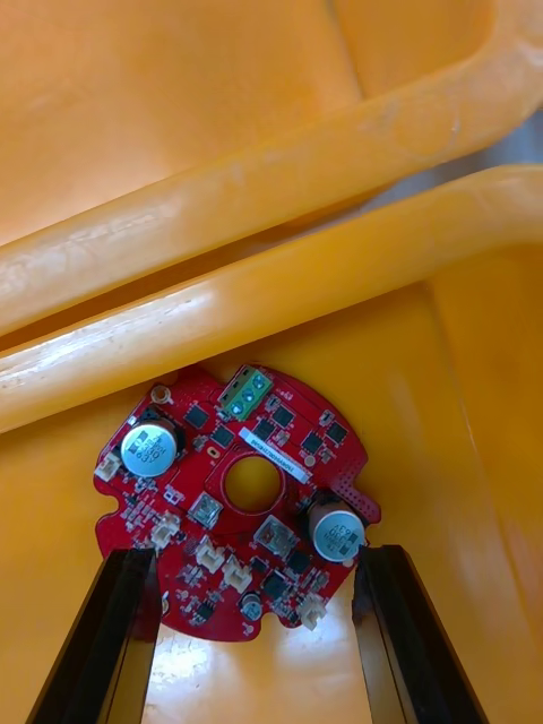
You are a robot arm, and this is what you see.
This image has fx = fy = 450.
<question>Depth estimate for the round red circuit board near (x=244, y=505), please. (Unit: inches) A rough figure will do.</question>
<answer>6 inches</answer>
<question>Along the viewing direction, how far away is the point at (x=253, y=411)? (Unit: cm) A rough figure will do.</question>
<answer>15 centimetres</answer>
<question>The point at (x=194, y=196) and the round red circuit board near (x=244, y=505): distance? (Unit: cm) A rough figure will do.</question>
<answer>11 centimetres</answer>
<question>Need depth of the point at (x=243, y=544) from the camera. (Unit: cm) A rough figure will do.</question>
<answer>15 centimetres</answer>
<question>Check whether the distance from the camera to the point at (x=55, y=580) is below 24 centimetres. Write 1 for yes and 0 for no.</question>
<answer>1</answer>
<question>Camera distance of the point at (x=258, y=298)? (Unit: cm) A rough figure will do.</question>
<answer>8 centimetres</answer>
